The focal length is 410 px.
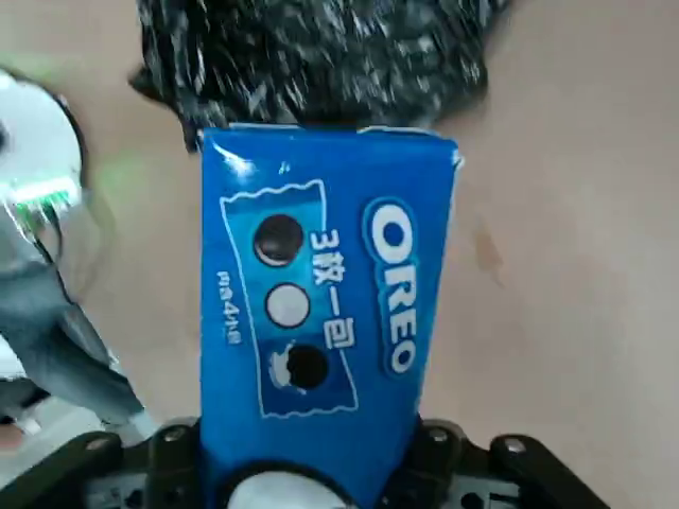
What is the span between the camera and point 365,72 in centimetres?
37.9

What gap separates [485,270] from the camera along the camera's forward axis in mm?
441

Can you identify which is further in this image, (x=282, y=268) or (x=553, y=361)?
(x=553, y=361)

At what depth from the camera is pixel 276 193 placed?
0.083m

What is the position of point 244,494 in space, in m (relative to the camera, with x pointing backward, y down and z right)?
(-0.094, 0.054, -0.022)

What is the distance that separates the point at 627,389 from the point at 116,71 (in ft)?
2.298

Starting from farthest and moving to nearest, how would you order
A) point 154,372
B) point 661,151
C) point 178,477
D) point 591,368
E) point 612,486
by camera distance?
point 154,372
point 612,486
point 591,368
point 661,151
point 178,477

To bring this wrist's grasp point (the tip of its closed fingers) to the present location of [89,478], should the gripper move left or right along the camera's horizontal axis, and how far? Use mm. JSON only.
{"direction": "left", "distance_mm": 49}

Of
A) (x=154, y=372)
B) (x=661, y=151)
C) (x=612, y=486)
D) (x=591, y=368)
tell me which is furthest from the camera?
(x=154, y=372)

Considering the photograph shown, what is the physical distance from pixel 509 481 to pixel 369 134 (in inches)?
3.30

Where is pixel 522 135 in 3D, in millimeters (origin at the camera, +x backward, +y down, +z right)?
(-374, -114, 166)

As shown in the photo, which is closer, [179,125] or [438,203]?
[438,203]

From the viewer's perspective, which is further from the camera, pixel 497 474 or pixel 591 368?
pixel 591 368

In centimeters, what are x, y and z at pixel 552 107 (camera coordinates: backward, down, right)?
(-35.7, -13.4, 18.4)

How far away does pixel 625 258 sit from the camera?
386mm

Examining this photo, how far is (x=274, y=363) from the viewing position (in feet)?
0.299

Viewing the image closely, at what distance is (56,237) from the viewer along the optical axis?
667 millimetres

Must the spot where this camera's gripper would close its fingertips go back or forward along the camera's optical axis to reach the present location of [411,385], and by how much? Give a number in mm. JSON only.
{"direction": "back", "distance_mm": 57}

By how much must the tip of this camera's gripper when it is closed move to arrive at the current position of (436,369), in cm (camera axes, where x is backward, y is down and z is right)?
(-36.2, 8.7, 12.8)

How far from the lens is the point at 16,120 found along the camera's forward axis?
0.534 metres

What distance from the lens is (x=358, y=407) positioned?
96 mm

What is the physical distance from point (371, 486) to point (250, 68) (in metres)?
0.429

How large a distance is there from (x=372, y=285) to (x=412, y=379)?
2.7cm

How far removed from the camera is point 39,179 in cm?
53.1

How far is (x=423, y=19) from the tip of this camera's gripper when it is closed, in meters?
0.305

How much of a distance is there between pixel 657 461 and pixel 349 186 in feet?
1.872

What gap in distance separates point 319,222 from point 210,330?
34mm
